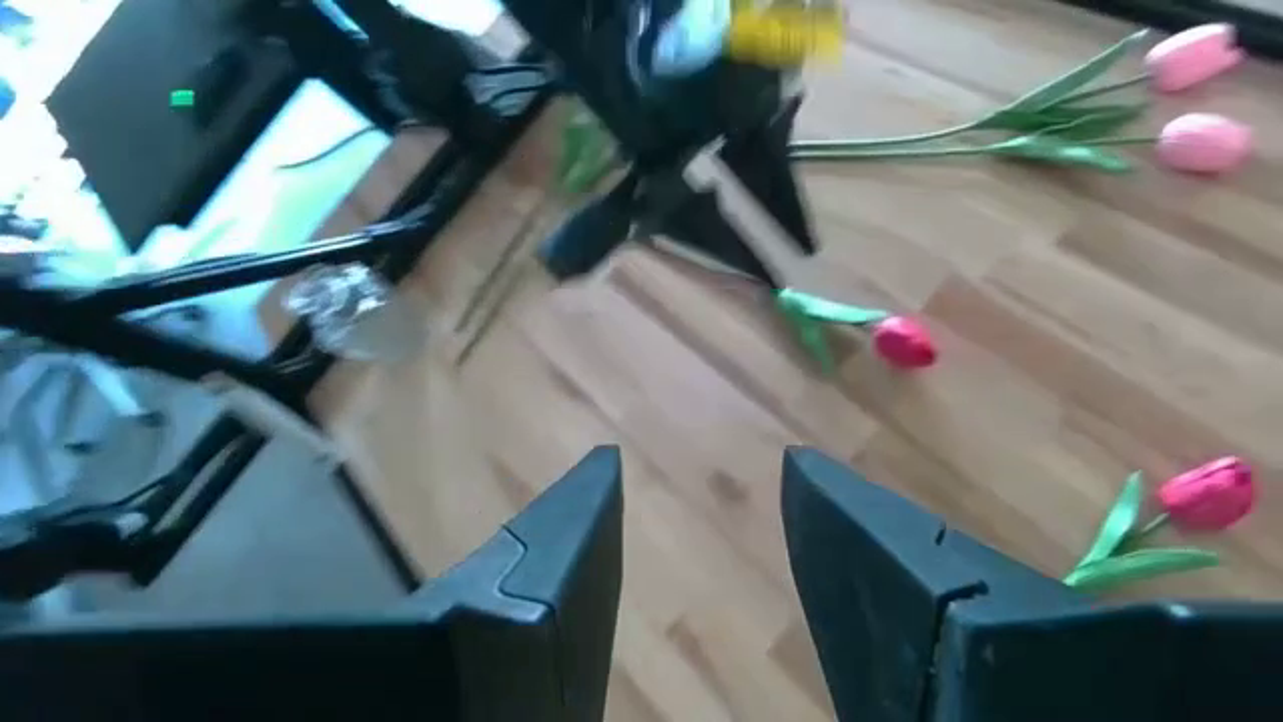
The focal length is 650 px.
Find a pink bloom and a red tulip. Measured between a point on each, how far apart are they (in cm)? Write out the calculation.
Pink bloom: pixel (1205, 494), depth: about 36.1 cm
Red tulip: pixel (903, 339), depth: about 45.9 cm
Gap across the image: about 16.0 cm
Depth gap = 45.9 - 36.1 = 9.8 cm
Distance = sqrt(gap across the image^2 + depth gap^2) = sqrt(16.0^2 + 9.8^2) = 18.8 cm
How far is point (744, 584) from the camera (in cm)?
47.9
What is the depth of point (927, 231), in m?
0.508
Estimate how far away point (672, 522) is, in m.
0.517
